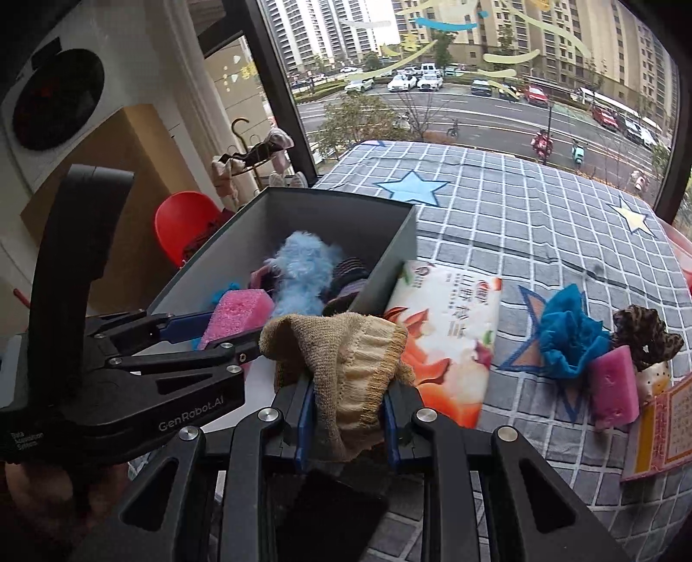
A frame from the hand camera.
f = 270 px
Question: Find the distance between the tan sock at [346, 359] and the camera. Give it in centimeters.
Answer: Approximately 10.3 cm

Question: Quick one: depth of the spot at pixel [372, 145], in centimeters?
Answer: Approximately 57.5 cm

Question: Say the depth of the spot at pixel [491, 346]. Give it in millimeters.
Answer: Approximately 176 mm

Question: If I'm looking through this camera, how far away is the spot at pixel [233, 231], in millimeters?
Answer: Approximately 303 mm

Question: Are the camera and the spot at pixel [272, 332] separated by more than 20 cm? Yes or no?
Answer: No

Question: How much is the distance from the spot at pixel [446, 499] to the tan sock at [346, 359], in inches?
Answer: Approximately 2.6 in

